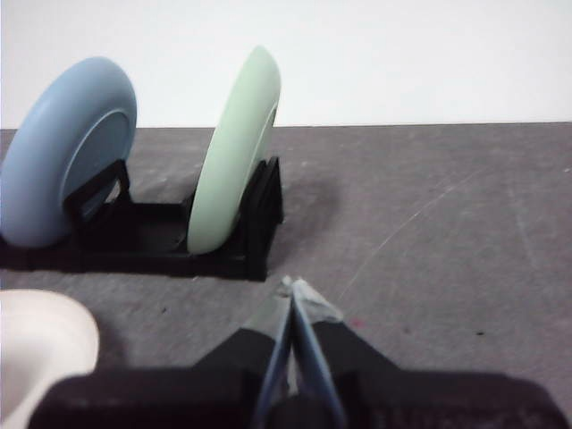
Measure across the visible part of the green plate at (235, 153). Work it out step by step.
Physical size ≈ 17.6 cm
Opposite edges: (198, 253), (271, 56)
Size in pixels = √((271 - 198)² + (253 - 56)²) = 210 px
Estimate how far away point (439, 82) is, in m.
0.704
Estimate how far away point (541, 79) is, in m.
0.674
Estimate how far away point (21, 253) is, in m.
0.390
